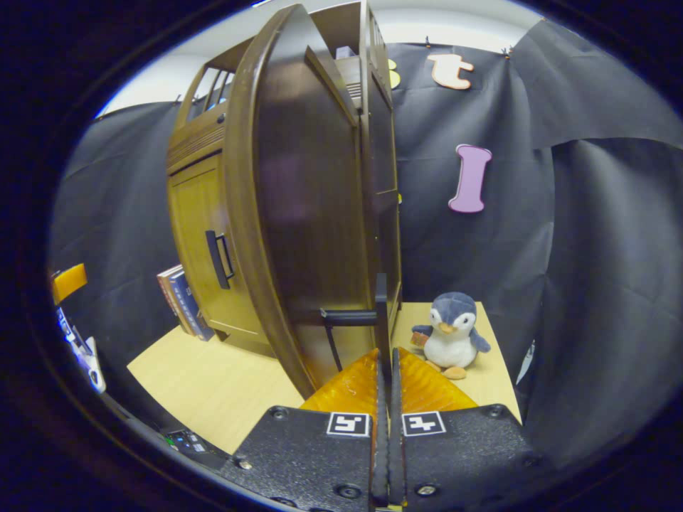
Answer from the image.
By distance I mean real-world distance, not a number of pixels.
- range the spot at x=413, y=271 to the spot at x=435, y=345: 462 millimetres
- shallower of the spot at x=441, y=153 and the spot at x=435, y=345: the spot at x=435, y=345
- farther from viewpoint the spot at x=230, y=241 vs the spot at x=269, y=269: the spot at x=230, y=241
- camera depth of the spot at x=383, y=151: 398 millimetres
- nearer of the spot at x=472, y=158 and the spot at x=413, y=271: the spot at x=472, y=158
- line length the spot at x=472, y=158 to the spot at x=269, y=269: 843 millimetres
